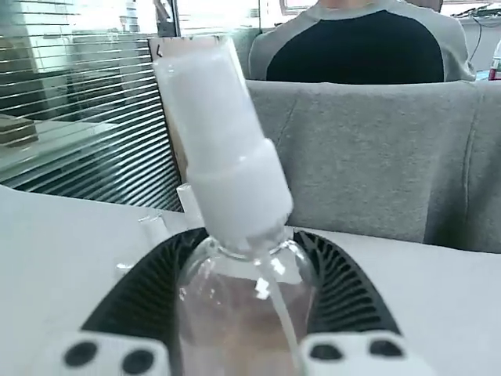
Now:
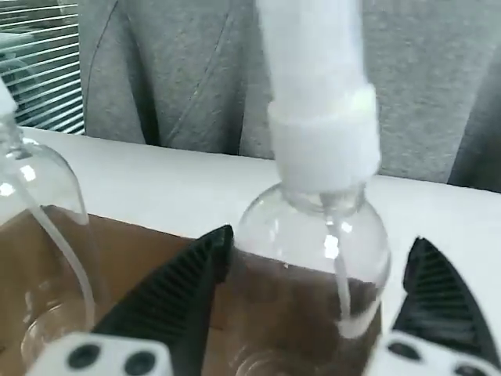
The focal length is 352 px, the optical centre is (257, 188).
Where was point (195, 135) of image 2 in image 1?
hidden
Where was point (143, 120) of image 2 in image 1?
hidden
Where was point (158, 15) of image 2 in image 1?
hidden
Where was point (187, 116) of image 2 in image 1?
hidden
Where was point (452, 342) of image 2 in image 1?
on the gripper
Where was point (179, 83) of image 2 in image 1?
hidden
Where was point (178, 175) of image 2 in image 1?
hidden
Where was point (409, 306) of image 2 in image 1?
on the gripper
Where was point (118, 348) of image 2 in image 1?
on the gripper
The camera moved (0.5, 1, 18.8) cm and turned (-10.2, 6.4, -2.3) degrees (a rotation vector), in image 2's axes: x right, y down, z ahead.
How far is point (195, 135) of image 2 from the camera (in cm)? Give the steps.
In image 1: hidden, so can't triangulate
Depth by eye ≈ 37.4 cm
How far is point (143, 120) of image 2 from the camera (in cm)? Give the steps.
In image 1: hidden, so can't triangulate
Depth by eye ≈ 39.1 cm
